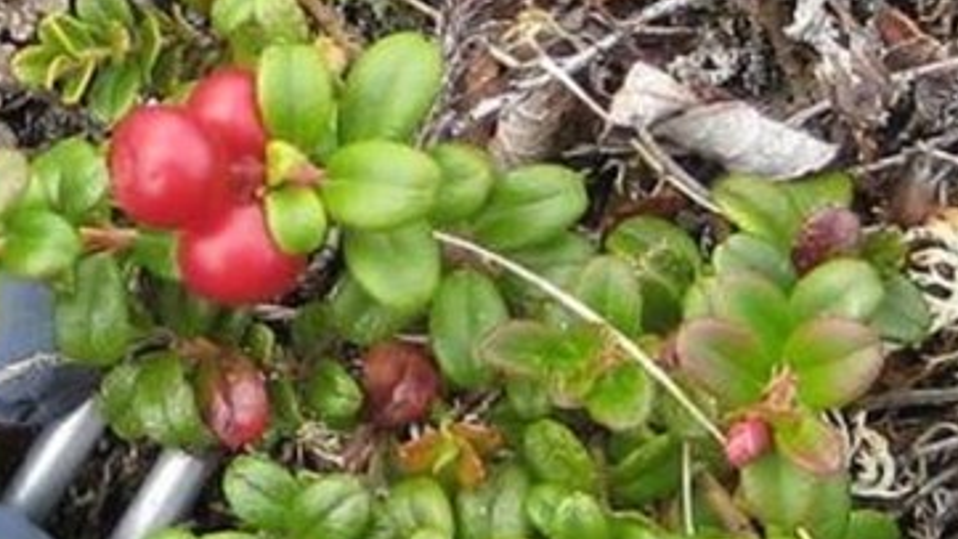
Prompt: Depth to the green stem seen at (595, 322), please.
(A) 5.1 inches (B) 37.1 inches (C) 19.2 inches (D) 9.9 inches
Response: D

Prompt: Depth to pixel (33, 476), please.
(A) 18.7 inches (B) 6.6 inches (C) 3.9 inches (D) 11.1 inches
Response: D

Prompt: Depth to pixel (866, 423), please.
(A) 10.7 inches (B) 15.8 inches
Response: A

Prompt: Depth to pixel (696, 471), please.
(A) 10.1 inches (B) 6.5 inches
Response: A

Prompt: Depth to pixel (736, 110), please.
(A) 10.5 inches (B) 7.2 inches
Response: A

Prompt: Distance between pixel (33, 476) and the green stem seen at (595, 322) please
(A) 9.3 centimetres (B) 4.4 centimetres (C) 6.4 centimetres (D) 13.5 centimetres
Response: B

